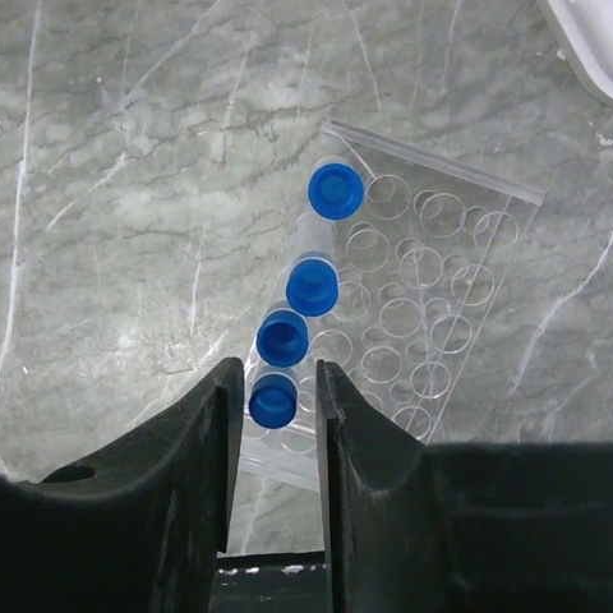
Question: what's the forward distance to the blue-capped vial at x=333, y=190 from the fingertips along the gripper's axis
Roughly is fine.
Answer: 2 cm.

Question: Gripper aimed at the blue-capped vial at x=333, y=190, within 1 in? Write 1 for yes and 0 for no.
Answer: 0

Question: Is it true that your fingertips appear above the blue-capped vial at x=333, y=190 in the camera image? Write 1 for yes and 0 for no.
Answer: 0.

